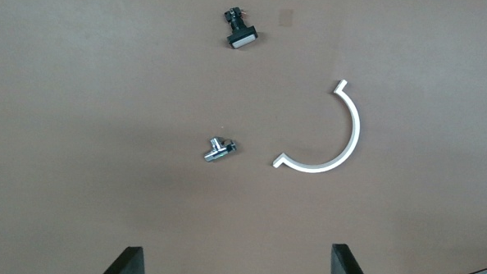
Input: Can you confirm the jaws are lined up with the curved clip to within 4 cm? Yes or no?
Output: No
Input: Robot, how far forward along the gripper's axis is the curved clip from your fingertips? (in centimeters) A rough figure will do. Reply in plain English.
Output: Approximately 40 cm.
